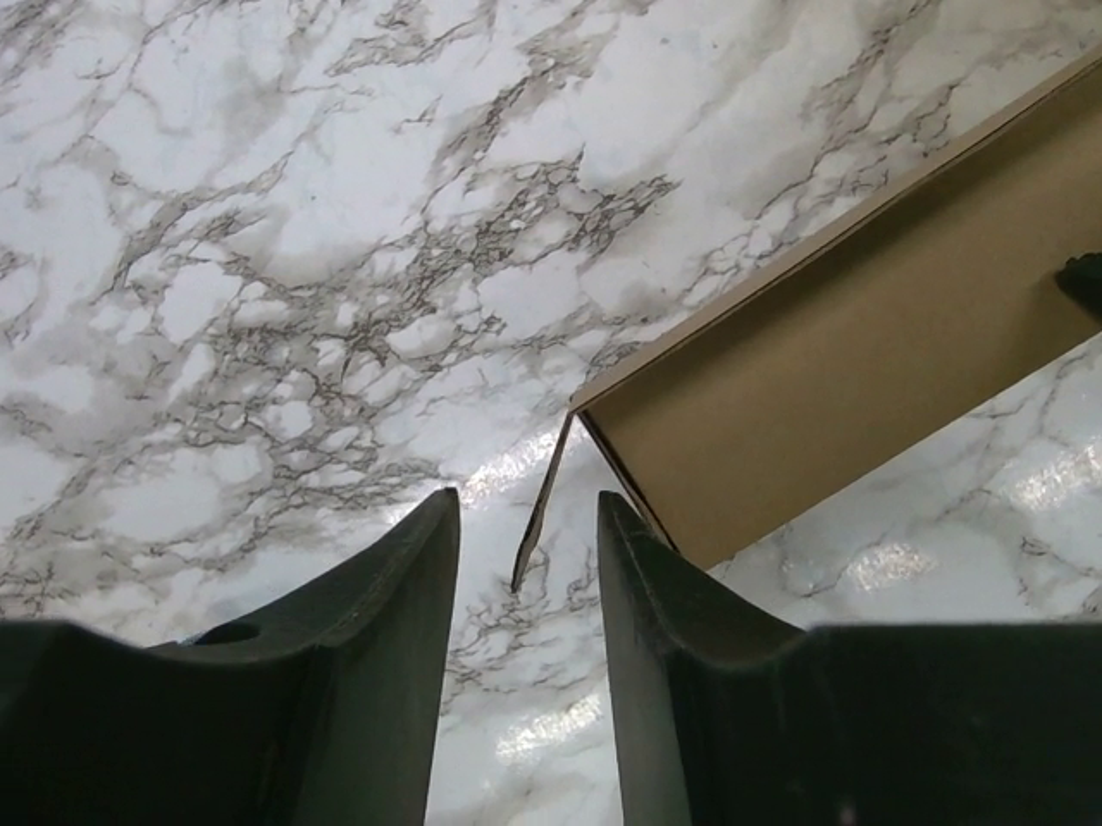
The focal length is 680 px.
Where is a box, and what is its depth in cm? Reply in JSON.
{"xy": [923, 302], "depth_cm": 17.8}
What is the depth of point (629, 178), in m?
0.373
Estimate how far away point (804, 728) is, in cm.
3.5
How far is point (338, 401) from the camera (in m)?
0.392
